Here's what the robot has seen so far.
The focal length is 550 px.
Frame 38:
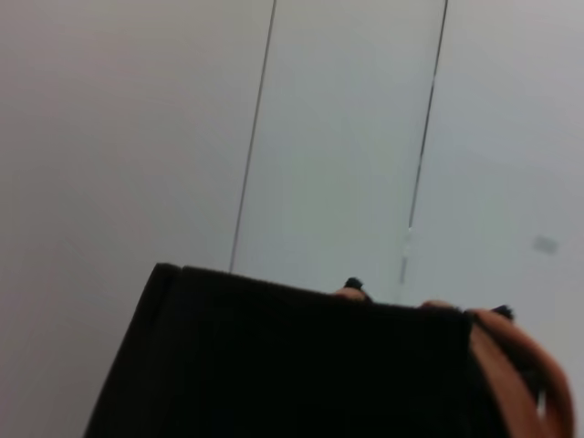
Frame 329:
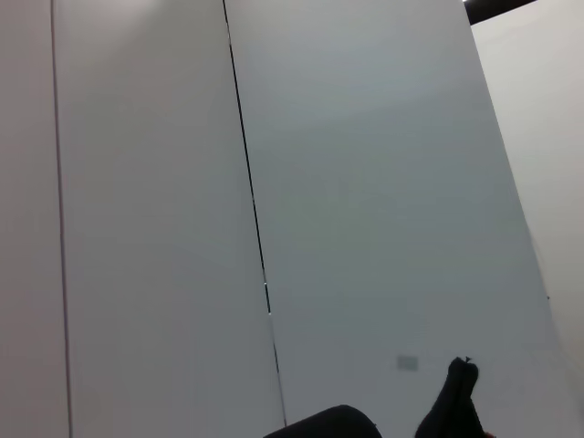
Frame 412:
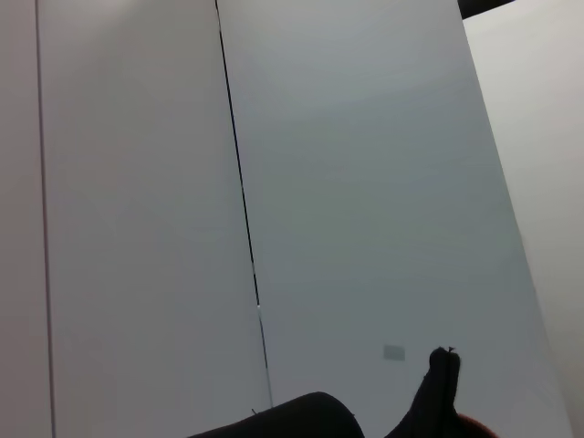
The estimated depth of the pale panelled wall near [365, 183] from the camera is 875 mm.
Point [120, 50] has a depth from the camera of 724 mm.
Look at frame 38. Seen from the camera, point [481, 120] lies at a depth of 855 mm.
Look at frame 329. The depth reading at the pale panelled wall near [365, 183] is 886 mm.
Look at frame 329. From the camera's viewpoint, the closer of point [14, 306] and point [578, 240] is point [14, 306].
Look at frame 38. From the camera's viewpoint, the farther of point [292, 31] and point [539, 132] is point [539, 132].
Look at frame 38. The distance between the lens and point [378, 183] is 782 mm.
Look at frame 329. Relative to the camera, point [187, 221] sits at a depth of 731 mm.
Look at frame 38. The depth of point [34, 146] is 382 mm.
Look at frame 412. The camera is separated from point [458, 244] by 819 mm.
